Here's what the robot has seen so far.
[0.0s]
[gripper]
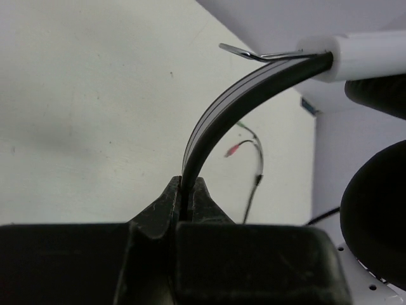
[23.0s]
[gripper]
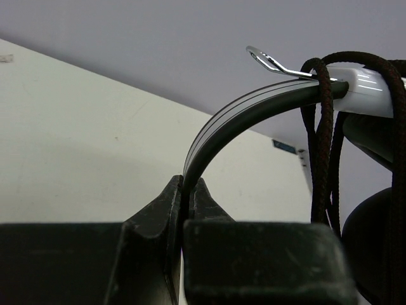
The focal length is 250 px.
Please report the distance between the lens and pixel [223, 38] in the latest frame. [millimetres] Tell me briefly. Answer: Approximately 534 millimeters.
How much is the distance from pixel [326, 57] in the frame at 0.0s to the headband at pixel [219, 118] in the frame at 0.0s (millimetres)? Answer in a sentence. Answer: The distance is about 48 millimeters.
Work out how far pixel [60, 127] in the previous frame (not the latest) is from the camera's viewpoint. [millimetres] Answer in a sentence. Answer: The depth is 308 millimeters.
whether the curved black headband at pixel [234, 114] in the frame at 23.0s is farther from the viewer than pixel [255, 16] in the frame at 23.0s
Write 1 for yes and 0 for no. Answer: 0
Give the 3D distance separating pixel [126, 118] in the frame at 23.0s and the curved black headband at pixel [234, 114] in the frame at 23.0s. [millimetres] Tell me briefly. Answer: About 494 millimeters, straight-line.
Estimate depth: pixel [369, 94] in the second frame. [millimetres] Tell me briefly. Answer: 97 millimeters or so.
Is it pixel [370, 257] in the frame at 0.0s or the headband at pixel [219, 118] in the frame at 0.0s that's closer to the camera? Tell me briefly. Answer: Closer: the headband at pixel [219, 118] in the frame at 0.0s
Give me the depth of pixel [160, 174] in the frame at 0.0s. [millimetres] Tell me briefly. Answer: Depth: 406 millimeters.
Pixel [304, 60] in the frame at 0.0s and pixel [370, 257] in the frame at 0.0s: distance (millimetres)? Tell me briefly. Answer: Approximately 130 millimeters.
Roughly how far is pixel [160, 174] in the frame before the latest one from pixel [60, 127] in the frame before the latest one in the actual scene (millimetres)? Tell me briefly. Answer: About 161 millimeters apart.
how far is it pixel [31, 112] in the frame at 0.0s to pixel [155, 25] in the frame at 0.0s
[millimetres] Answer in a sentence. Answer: They're about 240 millimeters apart.
